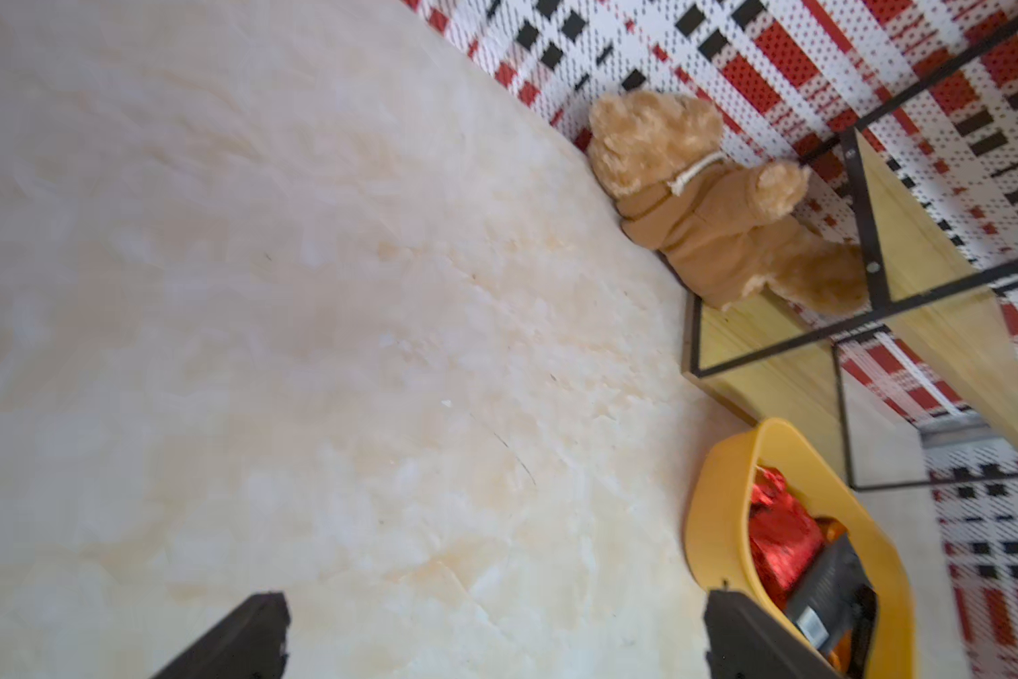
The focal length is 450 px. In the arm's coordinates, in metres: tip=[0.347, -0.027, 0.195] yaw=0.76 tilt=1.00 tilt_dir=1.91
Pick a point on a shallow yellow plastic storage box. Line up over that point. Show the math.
Shallow yellow plastic storage box: at (726, 492)
Spot straight below the gripper: (307, 590)
Offset right in the image ~ 0.290 m
Offset up in the image ~ 0.060 m
Image right, in the arm's axes = (cos(yaw), sin(yaw)) = (cos(0.76), sin(0.76)) = (0.725, 0.689)
Image up, in the arm's axes = (-sin(yaw), cos(yaw)) = (-0.689, 0.725)
Move = offset right * image right + offset up * image up = 0.290 * (0.725, 0.689) + 0.060 * (-0.689, 0.725) = (0.169, 0.243) m
Goal = tip + move = (0.347, -0.027) + (0.169, 0.243) = (0.516, 0.216) m
Distance to move = sqrt(0.169**2 + 0.243**2) = 0.296 m
Lined up already (within 0.02 m)? 0.296 >= 0.02, so no
